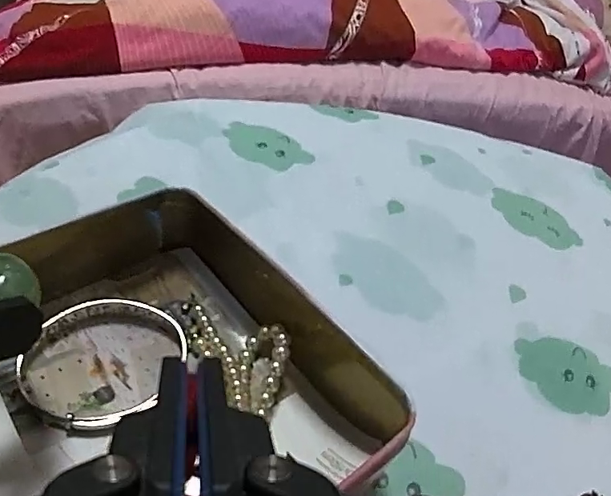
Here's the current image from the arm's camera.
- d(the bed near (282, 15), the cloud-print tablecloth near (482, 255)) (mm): 672
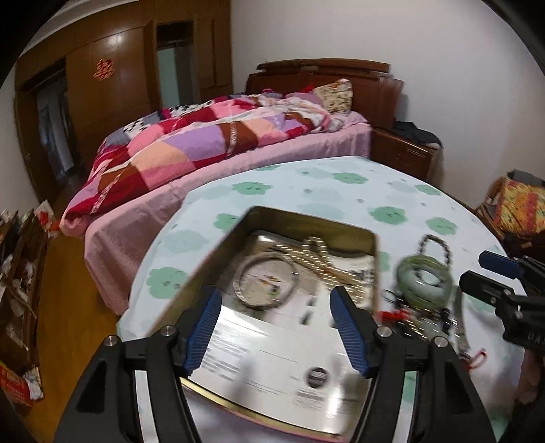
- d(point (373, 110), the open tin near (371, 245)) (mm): 1688
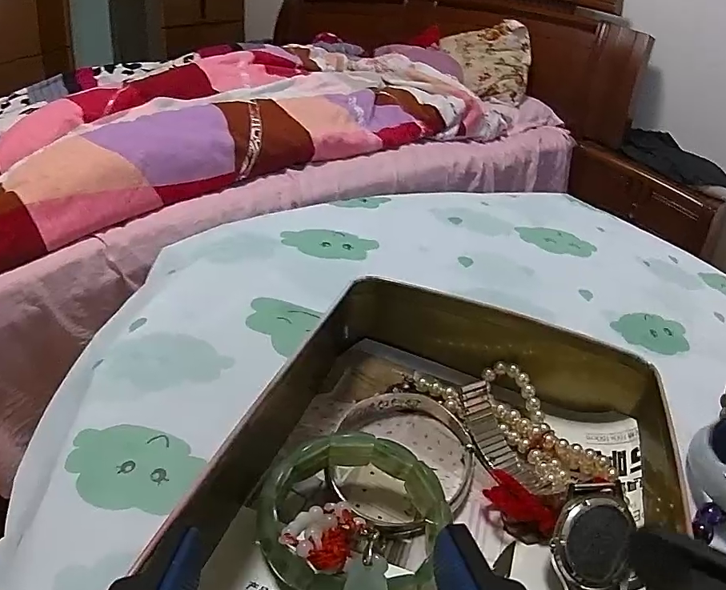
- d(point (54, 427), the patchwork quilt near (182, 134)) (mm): 713
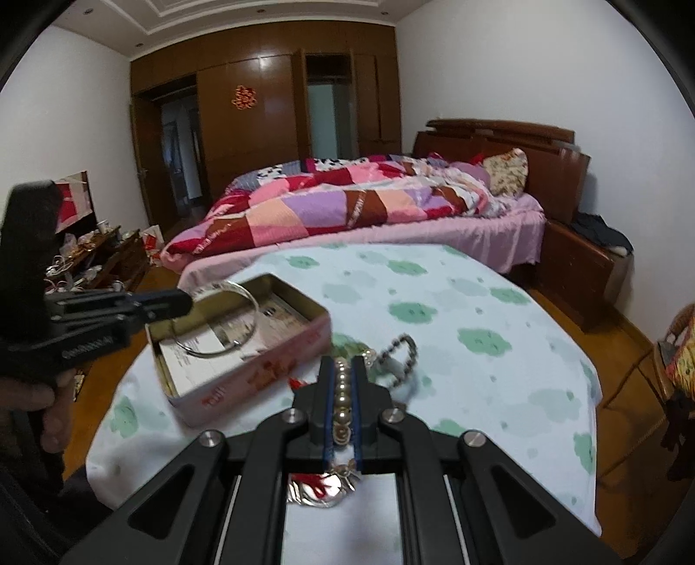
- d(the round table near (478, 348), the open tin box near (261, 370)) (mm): 244
